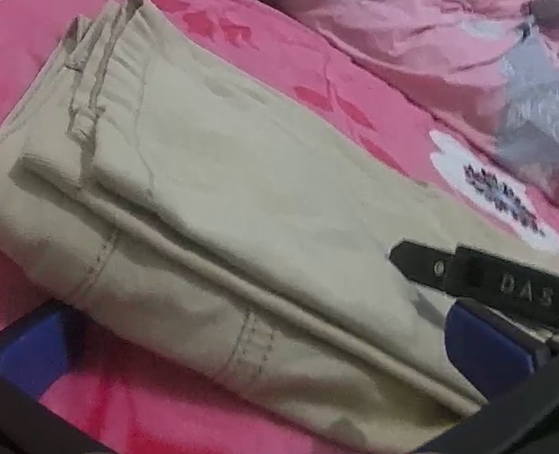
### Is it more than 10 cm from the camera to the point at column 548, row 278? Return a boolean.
true

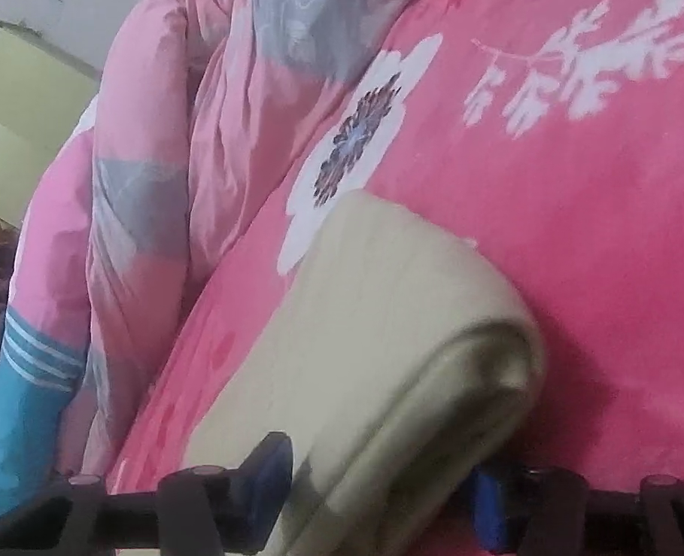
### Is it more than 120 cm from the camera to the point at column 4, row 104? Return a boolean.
true

